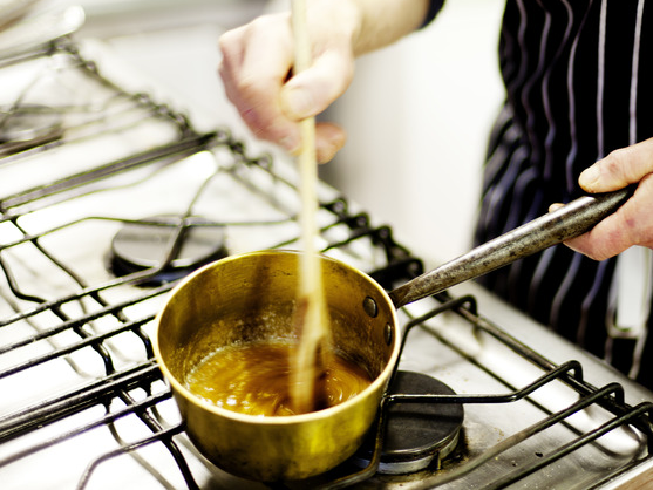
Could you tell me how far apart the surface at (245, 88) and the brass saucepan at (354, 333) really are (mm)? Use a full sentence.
From the surface at (245, 88) to the brass saucepan at (354, 333) it is 193 millimeters.
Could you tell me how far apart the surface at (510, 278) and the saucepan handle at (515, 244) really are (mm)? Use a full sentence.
From the surface at (510, 278) to the saucepan handle at (515, 244) it is 389 millimeters.
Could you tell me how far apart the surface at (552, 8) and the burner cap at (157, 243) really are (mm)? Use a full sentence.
From the surface at (552, 8) to the burner cap at (157, 243) it is 378 millimeters.
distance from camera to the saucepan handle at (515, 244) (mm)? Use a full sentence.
The camera sees the saucepan handle at (515, 244) at a depth of 723 millimeters.
